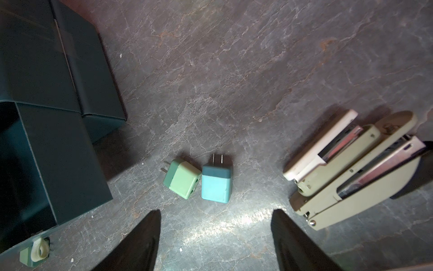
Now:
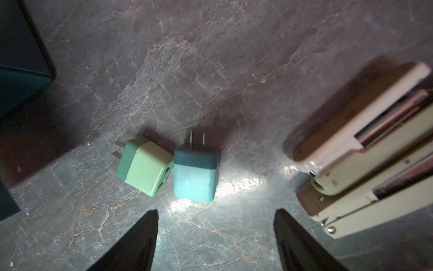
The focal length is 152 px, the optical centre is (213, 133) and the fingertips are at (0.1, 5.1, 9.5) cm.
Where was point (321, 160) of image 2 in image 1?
[298, 170]
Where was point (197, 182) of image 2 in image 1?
[217, 188]
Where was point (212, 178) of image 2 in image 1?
[228, 184]
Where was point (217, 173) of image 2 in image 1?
[231, 183]
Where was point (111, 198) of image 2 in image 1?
[154, 204]
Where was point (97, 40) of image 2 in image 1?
[155, 97]
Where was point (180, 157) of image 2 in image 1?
[206, 170]
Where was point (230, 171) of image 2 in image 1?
[241, 182]
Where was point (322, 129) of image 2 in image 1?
[301, 151]
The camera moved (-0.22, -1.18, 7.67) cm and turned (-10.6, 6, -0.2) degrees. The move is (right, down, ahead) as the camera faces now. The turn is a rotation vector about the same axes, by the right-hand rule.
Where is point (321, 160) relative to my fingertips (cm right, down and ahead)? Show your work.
Same point in image 1: (298, 170)
Lens distortion: small
With the camera's turn undone = (298, 170) rotated by (10.6, -6, 0.2) degrees = (276, 140)
Shift in x = 276 − 321 = -45 px
Pixels from centre = 276 − 213 = 63 px
Depth = (focal length × move right − pixels from centre × move ahead) / shift = (152 × (-0.22) − 63 × 7.67) / (-45) = (-33.44 − 483.21) / (-45) = -516.65 / (-45) = 11.5 cm
Right of the camera = (x − centre x) × depth / focal length = (321 − 213) × 11.5 / 152 = 8.2 cm
Down from the camera = (y − centre y) × depth / focal length = (160 − 133) × 11.5 / 152 = 2.0 cm
Offset = (right, down, depth) − fingertips = (8.2, 2.0, 11.5) − (0.1, 5.1, 9.5) = (8.1, -3.1, 2.0) cm
Between the fingers? no
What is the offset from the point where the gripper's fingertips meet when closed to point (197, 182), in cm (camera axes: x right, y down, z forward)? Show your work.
Same point in image 1: (217, 188)
Lens distortion: small, but non-square pixels can throw off triangulation
Depth ≈ 13.9 cm
Right of the camera ≈ -1.5 cm
Down from the camera ≈ 4.2 cm
Offset = (right, down, depth) − fingertips = (-1.5, 4.2, 13.9) − (0.1, 5.1, 9.5) = (-1.6, -0.9, 4.4) cm
Between the fingers? no
